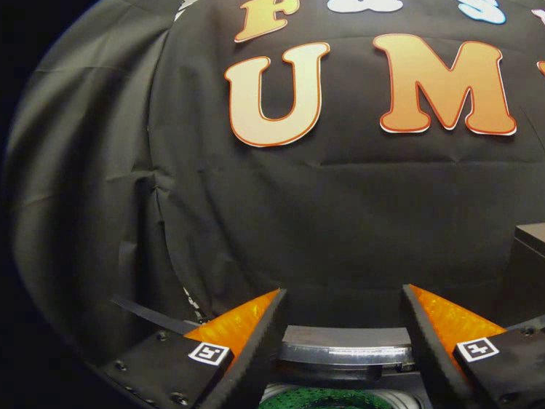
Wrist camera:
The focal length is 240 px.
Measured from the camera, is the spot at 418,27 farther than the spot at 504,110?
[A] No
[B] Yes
[B]
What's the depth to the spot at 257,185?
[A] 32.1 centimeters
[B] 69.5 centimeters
[B]
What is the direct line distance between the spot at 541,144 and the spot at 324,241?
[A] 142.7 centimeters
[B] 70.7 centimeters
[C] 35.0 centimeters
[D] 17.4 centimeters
[B]
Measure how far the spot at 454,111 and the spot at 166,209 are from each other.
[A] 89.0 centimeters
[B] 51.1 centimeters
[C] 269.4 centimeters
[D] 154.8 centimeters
[A]
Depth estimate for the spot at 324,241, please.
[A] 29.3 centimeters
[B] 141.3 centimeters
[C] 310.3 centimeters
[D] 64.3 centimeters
[D]
